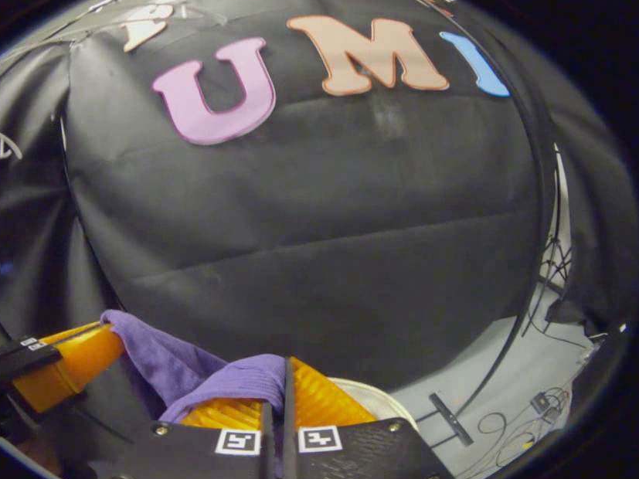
<question>In this picture, how far from the camera is pixel (406,181), in cm? Roughly is fine.</question>
<answer>Around 51 centimeters.</answer>
<question>Tell me how far into the scene pixel (224,324) sits, measured from the camera. Measure in cm. Roughly is fine.</question>
<answer>Around 56 centimeters.</answer>
<question>I need to know if pixel (222,130) is closer than 30 centimeters to the camera. Reply YES or NO.</question>
<answer>NO.</answer>
<question>What's the z-distance of pixel (458,344) from the camera, in cm? Roughly is fine.</question>
<answer>Around 67 centimeters.</answer>
